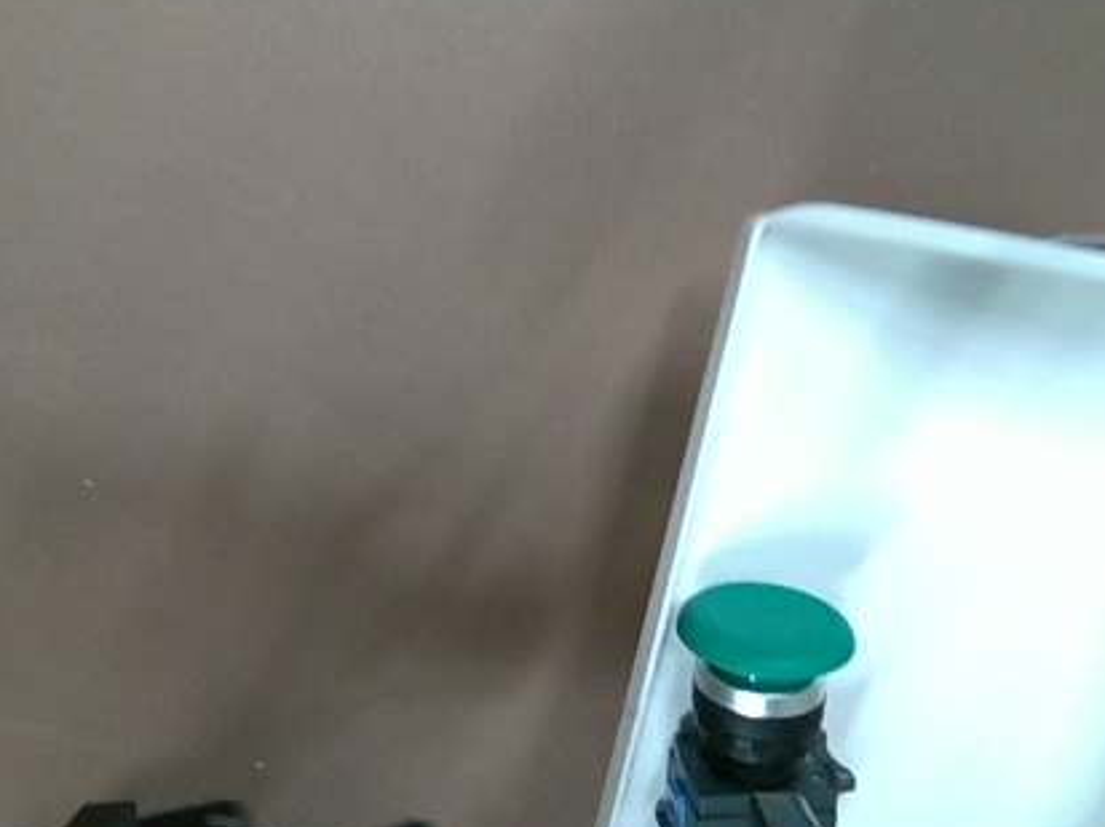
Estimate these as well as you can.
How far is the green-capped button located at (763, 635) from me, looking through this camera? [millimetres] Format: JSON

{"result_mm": 224}

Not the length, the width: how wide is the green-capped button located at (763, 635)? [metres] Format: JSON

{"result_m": 0.038}

